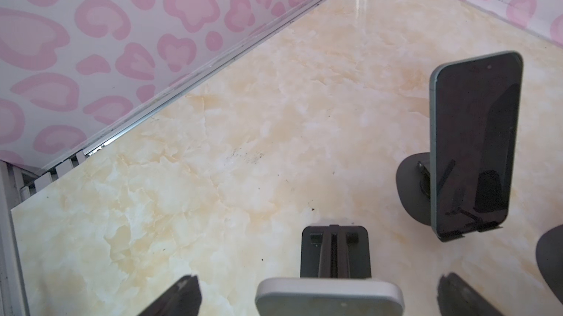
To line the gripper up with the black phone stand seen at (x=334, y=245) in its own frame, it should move 2 centimetres right and 9 centimetres down.
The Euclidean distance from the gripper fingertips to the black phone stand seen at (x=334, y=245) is 14 centimetres.
